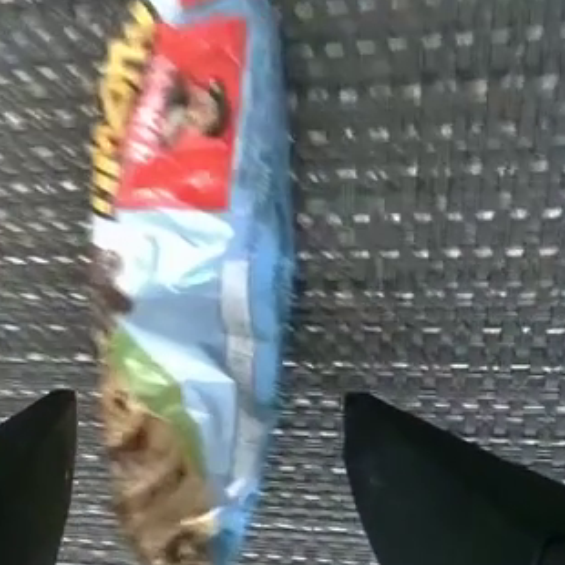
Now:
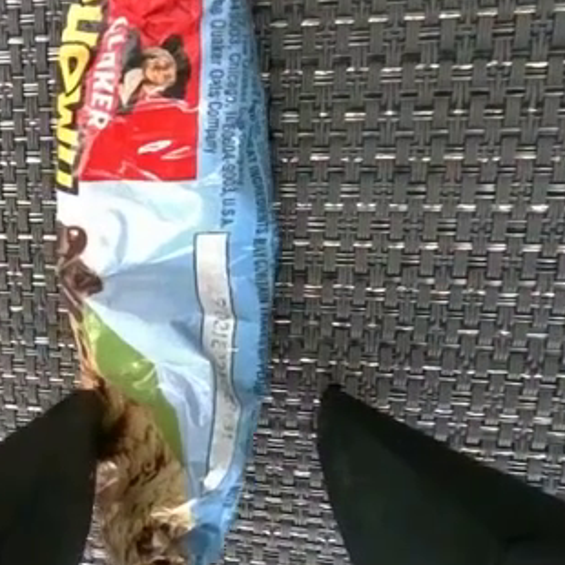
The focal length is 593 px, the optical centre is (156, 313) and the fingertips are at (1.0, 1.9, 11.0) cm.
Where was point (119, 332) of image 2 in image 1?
[148, 352]
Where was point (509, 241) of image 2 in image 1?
[527, 246]
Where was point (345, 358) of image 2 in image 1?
[377, 360]
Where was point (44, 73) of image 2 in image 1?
[83, 106]
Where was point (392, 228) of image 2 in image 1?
[417, 237]
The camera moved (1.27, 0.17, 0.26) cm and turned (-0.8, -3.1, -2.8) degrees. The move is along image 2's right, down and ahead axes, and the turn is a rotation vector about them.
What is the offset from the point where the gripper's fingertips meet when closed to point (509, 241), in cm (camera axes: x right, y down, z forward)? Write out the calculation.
Same point in image 1: (527, 246)
Lens distortion: small
Corrected for the turn = (527, 246) rotated by (0.8, 3.1, 2.8) degrees = (577, 255)
Shift in x = 577 − 509 = 68 px
Pixels from centre = 577 − 156 = 421 px
Depth = (focal length × move right − pixels from centre × move ahead) / shift = (593 × 1.27 − 421 × 0.26) / 68 = (753.11 − 109.46) / 68 = 643.65 / 68 = 9.5 cm
Right of the camera = (x − centre x) × depth / focal length = (509 − 156) × 9.5 / 593 = 5.7 cm
Down from the camera = (y − centre y) × depth / focal length = (241 − 313) × 9.5 / 593 = -1.2 cm
From the fingertips = (right, down, depth) − fingertips = (5.7, -1.2, 9.5) − (1.0, 1.9, 11.0) = (4.7, -3.1, -1.5) cm
Would the fingertips close on that exact spot? no
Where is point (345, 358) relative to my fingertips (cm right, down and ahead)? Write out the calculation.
Same point in image 1: (377, 360)
Lens distortion: small
Corrected for the turn = (377, 360) rotated by (0.8, 3.1, 2.8) degrees = (412, 364)
Shift in x = 412 − 345 = 67 px
Pixels from centre = 412 − 156 = 256 px
Depth = (focal length × move right − pixels from centre × move ahead) / shift = (593 × 1.27 − 256 × 0.26) / 67 = (753.11 − 66.56) / 67 = 686.55 / 67 = 10.2 cm
Right of the camera = (x − centre x) × depth / focal length = (345 − 156) × 10.2 / 593 = 3.3 cm
Down from the camera = (y − centre y) × depth / focal length = (358 − 313) × 10.2 / 593 = 0.8 cm
From the fingertips = (right, down, depth) − fingertips = (3.3, 0.8, 10.2) − (1.0, 1.9, 11.0) = (2.3, -1.1, -0.8) cm
Would the fingertips close on that exact spot? maybe
